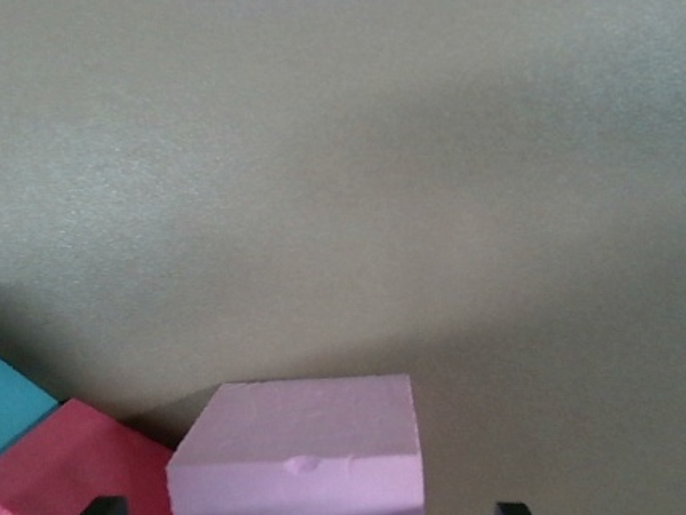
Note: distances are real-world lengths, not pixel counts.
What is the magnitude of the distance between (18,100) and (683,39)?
0.664 ft

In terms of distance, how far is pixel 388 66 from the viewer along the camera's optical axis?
0.625 ft

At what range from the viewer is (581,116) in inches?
7.49

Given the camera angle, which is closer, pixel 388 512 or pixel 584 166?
pixel 388 512

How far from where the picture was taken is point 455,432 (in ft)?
0.675

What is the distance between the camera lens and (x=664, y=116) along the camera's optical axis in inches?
7.46

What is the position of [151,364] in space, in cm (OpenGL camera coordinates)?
(-6.4, -3.6, -20.7)

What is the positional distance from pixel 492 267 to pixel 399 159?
45 millimetres

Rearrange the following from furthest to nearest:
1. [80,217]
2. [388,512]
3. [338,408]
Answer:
[80,217]
[338,408]
[388,512]

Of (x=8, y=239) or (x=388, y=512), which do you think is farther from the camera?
(x=8, y=239)

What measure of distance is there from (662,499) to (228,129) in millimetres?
191

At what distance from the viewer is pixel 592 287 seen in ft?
0.648

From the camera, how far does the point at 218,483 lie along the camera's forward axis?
149 millimetres

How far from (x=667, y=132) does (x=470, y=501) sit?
136mm

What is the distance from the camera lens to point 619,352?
0.200m

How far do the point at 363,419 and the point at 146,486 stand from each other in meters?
0.073

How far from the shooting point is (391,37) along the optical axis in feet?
0.621

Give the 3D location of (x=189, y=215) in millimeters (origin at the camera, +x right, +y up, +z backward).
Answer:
(-48, 13, -199)

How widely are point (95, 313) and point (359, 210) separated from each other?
9.4 cm

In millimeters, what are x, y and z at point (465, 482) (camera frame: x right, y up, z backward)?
(42, -77, -208)

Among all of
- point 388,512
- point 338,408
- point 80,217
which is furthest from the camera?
point 80,217

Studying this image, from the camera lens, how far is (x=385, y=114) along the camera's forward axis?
0.632 ft

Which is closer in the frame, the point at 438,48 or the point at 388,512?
the point at 388,512
